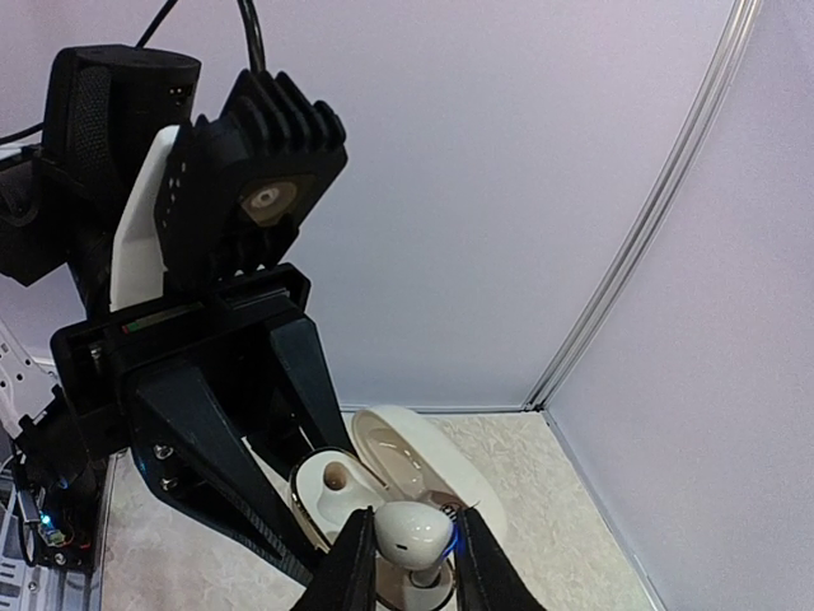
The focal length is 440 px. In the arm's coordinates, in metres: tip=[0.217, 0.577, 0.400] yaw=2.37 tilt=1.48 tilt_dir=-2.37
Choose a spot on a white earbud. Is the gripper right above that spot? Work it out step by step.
White earbud: at (413, 533)
Spot straight below the gripper: (413, 527)
Gap right in the image ≈ -0.002 m
Gap up in the image ≈ -0.006 m
Image right, in the arm's axes = (cos(yaw), sin(yaw)) = (cos(2.37), sin(2.37)) = (-0.717, 0.697)
Image up, in the arm's axes = (-sin(yaw), cos(yaw)) = (-0.697, -0.717)
Move = gap right × image right + gap up × image up = -0.002 × (-0.717, 0.697) + (-0.006) × (-0.697, -0.717) = (0.006, 0.003) m
Target = tip + move = (0.217, 0.577) + (0.006, 0.003) = (0.223, 0.580) m
Length of the move = √(0.006² + 0.003²) = 0.007 m
Lined up (within 0.02 m)? 0.007 < 0.02, so yes
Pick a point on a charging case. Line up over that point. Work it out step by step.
Charging case: at (408, 461)
Spot straight below the gripper: (413, 527)
Gap right in the image ≈ -0.003 m
Gap up in the image ≈ 0.017 m
Image right, in the arm's axes = (cos(yaw), sin(yaw)) = (cos(2.37), sin(2.37)) = (-0.717, 0.697)
Image up, in the arm's axes = (-sin(yaw), cos(yaw)) = (-0.697, -0.717)
Move = gap right × image right + gap up × image up = -0.003 × (-0.717, 0.697) + 0.017 × (-0.697, -0.717) = (-0.010, -0.014) m
Target = tip + move = (0.217, 0.577) + (-0.010, -0.014) = (0.207, 0.563) m
Length of the move = √((-0.010)² + (-0.014)²) = 0.017 m
Lined up before moving (within 0.02 m)? 0.017 < 0.02, so yes
